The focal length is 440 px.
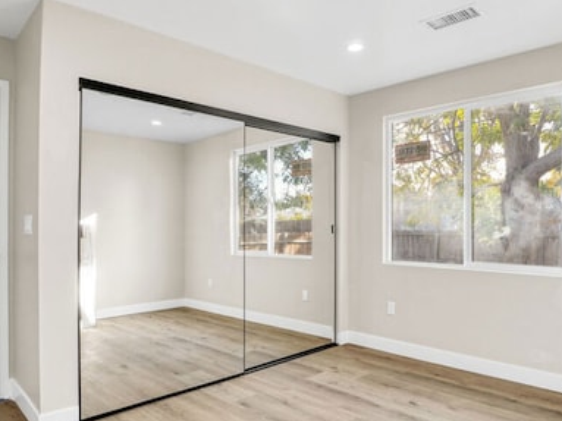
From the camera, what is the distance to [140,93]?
313cm

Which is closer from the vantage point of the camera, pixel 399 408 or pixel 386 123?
pixel 399 408

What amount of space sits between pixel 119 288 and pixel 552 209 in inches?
131

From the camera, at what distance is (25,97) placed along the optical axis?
3043 mm

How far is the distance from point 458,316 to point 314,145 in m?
2.12

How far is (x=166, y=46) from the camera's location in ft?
10.8

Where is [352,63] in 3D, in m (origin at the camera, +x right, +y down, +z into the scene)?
(0.63, -1.27, 3.86)

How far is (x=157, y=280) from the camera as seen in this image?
3.42m

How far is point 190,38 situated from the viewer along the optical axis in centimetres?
334

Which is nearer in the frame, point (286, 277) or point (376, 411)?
point (376, 411)

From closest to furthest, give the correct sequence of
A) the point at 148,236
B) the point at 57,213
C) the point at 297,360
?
1. the point at 57,213
2. the point at 148,236
3. the point at 297,360

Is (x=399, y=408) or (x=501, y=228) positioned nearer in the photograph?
(x=399, y=408)

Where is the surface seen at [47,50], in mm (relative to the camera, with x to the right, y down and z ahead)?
(-1426, -975, 2753)

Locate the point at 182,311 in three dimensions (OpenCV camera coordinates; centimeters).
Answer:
(-80, 83, 356)

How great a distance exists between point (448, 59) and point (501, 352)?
2.49m

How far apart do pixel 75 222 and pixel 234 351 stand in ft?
5.72

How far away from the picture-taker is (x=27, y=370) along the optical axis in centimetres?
289

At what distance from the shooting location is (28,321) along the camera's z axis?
2867mm

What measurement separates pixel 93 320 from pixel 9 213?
42.4 inches

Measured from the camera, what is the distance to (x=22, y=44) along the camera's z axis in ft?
10.4

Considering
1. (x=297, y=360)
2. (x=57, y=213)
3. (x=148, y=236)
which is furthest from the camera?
(x=297, y=360)

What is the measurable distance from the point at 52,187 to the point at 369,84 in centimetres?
304

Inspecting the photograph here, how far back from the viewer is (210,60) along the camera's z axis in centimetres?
356
